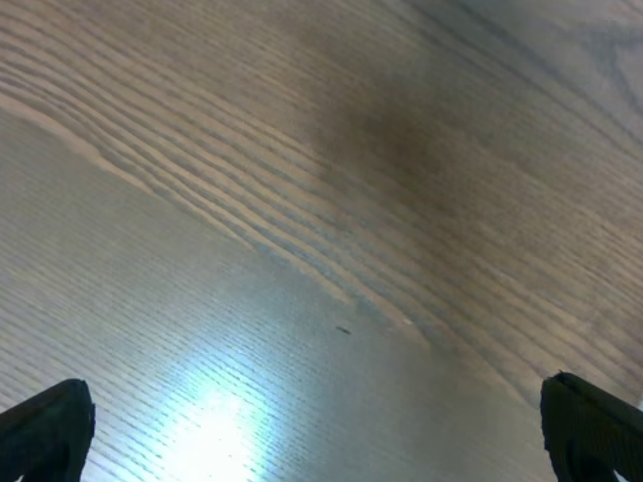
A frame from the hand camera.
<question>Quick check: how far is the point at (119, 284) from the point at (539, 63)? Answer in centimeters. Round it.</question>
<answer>33 centimetres</answer>
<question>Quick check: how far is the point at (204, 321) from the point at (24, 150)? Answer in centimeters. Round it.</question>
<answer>17 centimetres</answer>
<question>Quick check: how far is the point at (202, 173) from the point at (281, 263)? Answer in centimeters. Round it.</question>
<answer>8 centimetres</answer>
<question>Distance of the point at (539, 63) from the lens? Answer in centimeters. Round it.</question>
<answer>31 centimetres</answer>
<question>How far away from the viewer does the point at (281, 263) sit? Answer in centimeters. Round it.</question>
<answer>30 centimetres</answer>
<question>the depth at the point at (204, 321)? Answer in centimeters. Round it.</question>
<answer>30 centimetres</answer>
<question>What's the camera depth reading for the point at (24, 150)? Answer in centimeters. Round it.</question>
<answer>30 centimetres</answer>
